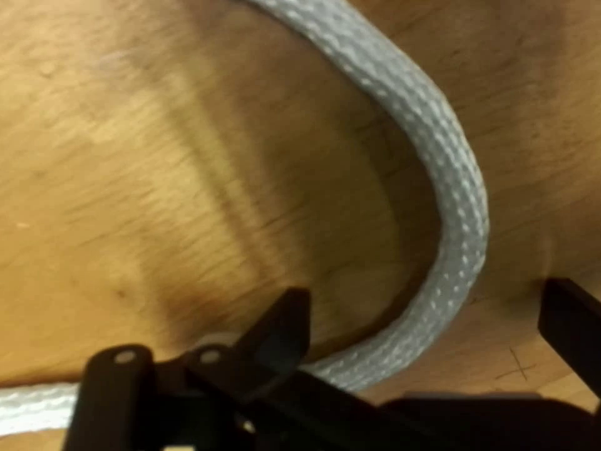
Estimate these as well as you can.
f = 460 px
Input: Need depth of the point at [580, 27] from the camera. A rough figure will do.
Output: 12 centimeters
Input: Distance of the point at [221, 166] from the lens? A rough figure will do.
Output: 13 centimeters
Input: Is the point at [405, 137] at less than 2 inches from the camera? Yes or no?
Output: No
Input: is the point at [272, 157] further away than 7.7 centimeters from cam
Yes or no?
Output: Yes
